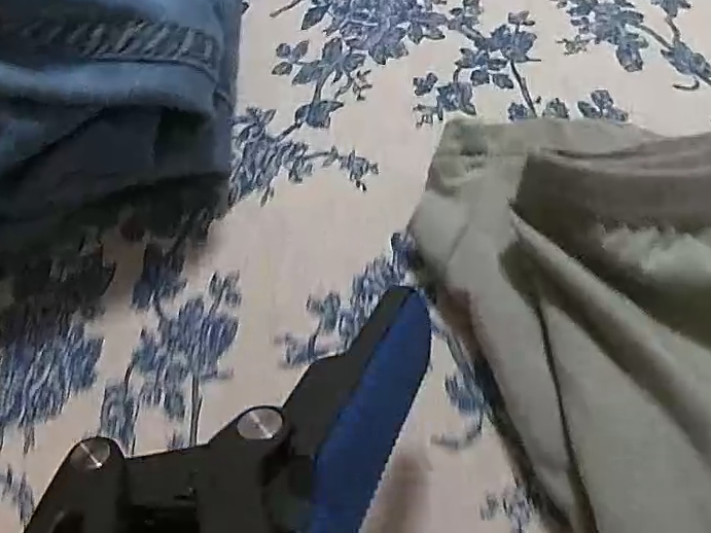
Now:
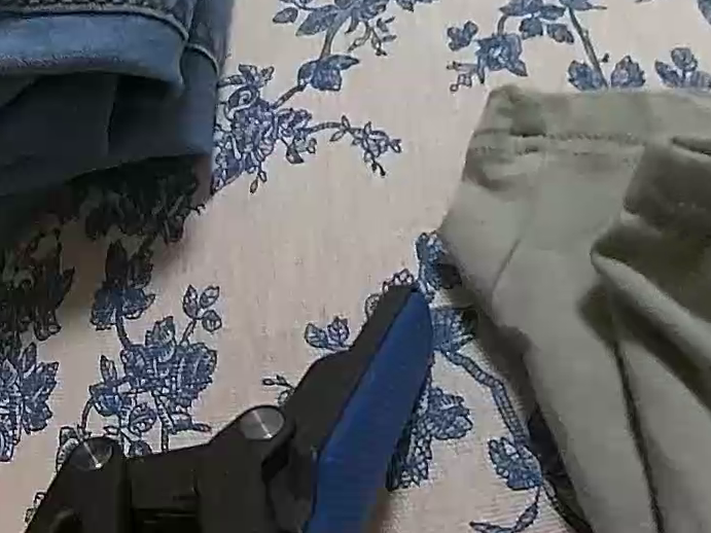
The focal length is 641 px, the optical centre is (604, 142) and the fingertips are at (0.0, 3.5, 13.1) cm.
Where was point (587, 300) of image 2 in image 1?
[515, 271]
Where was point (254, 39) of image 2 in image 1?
[257, 87]
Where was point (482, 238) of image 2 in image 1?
[438, 228]
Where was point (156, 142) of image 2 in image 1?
[187, 164]
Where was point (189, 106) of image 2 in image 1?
[214, 137]
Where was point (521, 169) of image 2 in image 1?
[468, 179]
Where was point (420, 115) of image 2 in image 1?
[393, 145]
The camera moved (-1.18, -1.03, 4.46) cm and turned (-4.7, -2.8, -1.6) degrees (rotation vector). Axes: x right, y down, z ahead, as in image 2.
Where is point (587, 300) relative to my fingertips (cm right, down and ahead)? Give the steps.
In image 1: (515, 271)
Lens distortion: small
Corrected for the turn = (515, 271) rotated by (4.7, 2.8, 1.6) degrees = (545, 214)
Parallax in y = 214 − 300 = -86 px
Pixels from centre = 214 − 142 = 72 px
Depth = (focal length × move down − pixels from centre × move ahead) / parallax = (641 × (-1.03) − 72 × 4.46) / (-86) = (-660.23 − 321.12) / (-86) = -981.35 / (-86) = 11.4 cm
Right of the camera = (x − centre x) × depth / focal length = (587 − 604) × 11.4 / 641 = -0.3 cm
Down from the camera = (y − centre y) × depth / focal length = (300 − 142) × 11.4 / 641 = 2.8 cm
From the fingertips = (right, down, depth) − fingertips = (-0.3, 2.8, 11.4) − (0.0, 3.5, 13.1) = (-0.3, -0.7, -1.7) cm
Is that point where the fingertips would close? maybe
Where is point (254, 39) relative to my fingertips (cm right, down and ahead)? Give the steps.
In image 1: (257, 87)
Lens distortion: too large to triangulate
Estimated depth ≈ 16.8 cm
Right of the camera ≈ -10.4 cm
Down from the camera ≈ -3.1 cm
From the fingertips = (right, down, depth) − fingertips = (-10.4, -3.1, 16.8) − (0.0, 3.5, 13.1) = (-10.4, -6.6, 3.7) cm
Is that point where the fingertips would close? no
